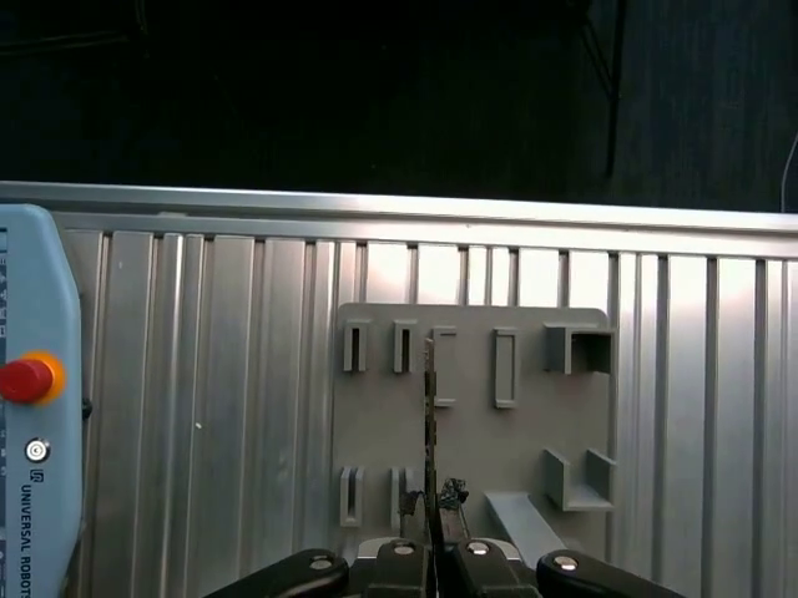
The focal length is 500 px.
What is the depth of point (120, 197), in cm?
38.0
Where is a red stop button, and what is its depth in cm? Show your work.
Position in the image: (26, 379)
Edge pixels: (27, 359), (27, 403)
Apparent size = 403 - 359 = 44 px
Actual size ≈ 2.9 cm
Distance = focal length · actual size / apparent size = 500 · 2.9 / 44 = 33.0 cm
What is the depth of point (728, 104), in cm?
121.0
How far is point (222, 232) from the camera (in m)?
0.383
